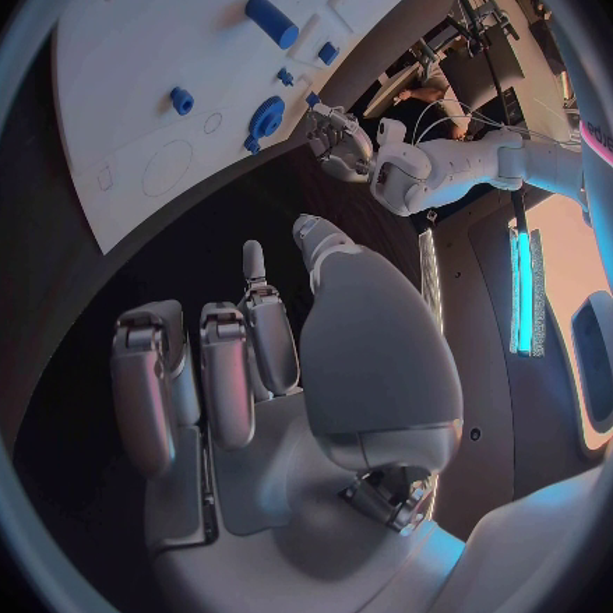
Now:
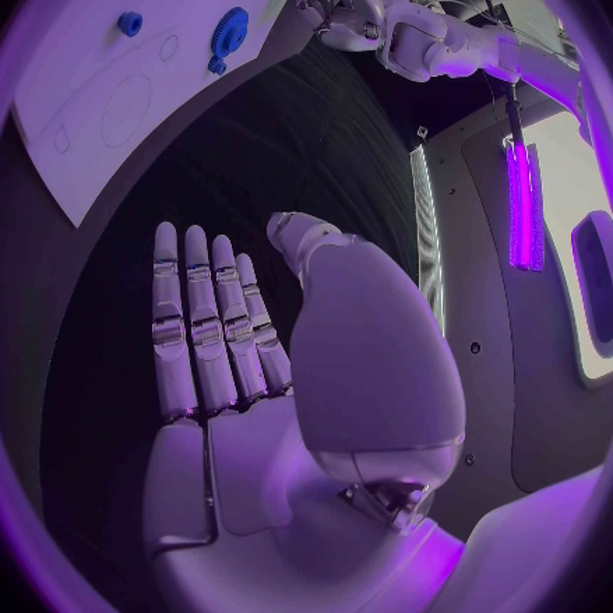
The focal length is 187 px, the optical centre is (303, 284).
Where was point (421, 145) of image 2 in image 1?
[429, 229]
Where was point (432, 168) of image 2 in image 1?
[439, 252]
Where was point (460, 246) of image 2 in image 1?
[463, 330]
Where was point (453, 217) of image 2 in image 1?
[458, 301]
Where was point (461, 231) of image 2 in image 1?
[465, 315]
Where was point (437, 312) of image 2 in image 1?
hidden
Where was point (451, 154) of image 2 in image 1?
[459, 238]
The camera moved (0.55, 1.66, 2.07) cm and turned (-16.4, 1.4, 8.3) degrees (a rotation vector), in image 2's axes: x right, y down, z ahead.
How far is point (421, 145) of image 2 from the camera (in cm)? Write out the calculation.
In image 1: (429, 229)
Lens distortion: too large to triangulate
Depth by eye ≈ 235.0 cm
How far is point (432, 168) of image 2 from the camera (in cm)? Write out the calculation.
In image 1: (439, 252)
Lens distortion: too large to triangulate
Depth by eye ≈ 206.3 cm
